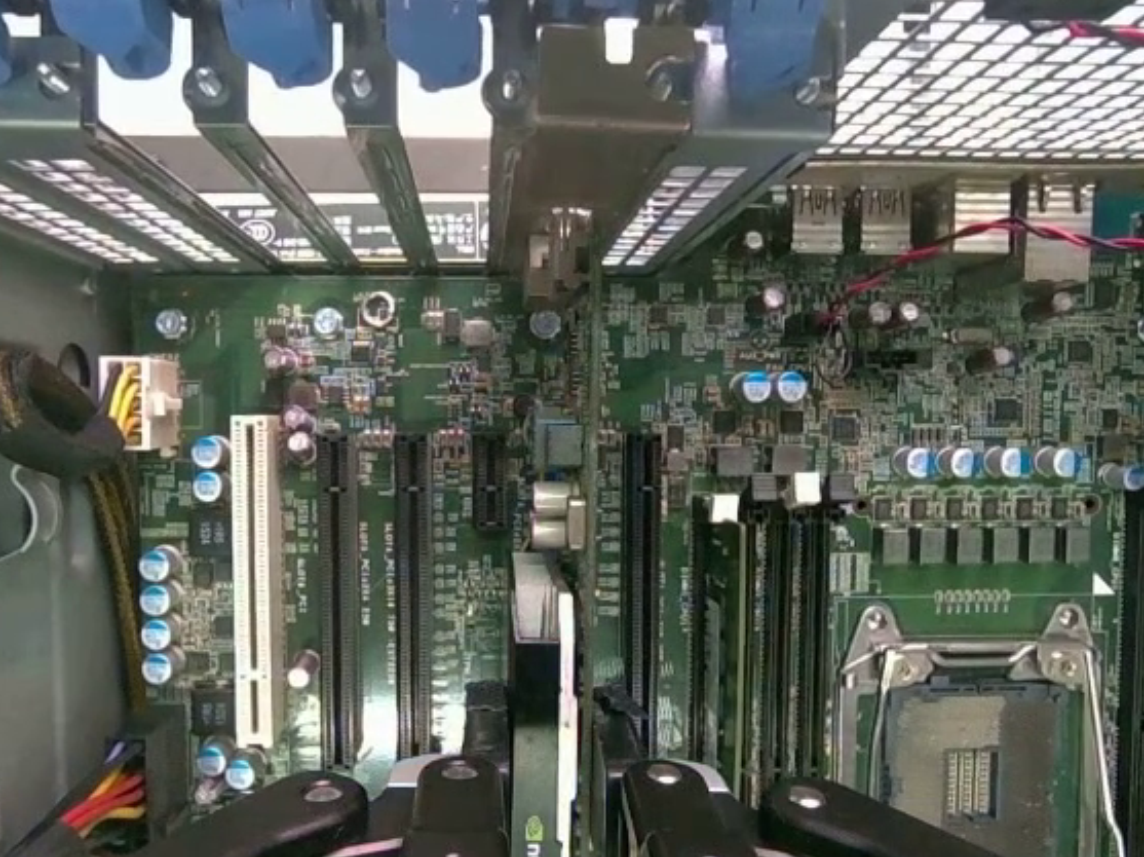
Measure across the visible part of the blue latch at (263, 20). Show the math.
True size ≈ 1.2 cm
Opposite edges: (227, 26), (324, 11)
Size in the image = √((324 − 227)² + (26 − 11)²) = 98 px
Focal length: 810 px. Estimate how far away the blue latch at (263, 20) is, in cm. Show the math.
Depth = focal length × true size ÷ size in the image = 810 × 1.2 ÷ 98 = 9.9 cm
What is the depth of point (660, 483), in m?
0.220
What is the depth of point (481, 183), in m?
0.143
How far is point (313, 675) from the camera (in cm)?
21.8
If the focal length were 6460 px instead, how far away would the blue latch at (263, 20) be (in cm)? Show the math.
Depth = focal length × true size ÷ size in the image = 6460 × 1.2 ÷ 98 = 79.1 cm
